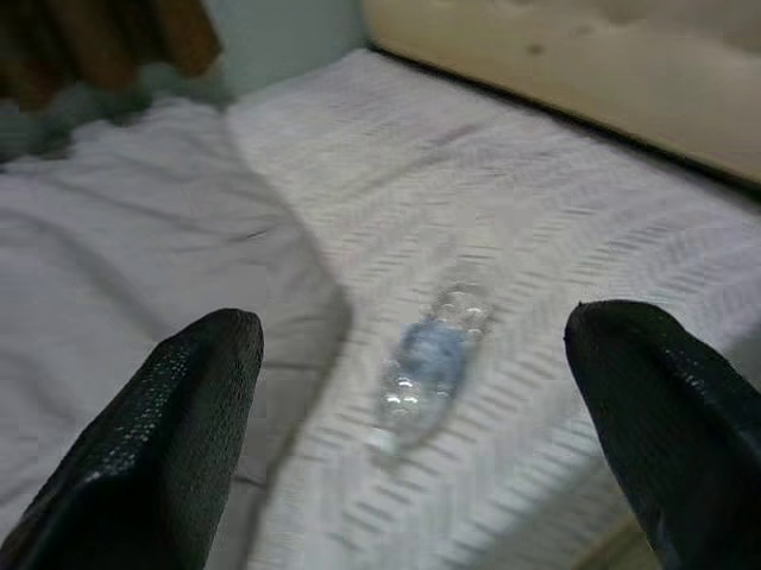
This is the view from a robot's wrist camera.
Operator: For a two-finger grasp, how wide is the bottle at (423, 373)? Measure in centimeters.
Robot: 6.6 cm.
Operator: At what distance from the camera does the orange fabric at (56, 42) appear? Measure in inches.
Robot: 32.1 in.
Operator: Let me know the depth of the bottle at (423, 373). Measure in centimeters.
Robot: 41.7 cm.
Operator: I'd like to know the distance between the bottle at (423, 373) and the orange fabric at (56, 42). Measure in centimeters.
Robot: 86.0 cm.
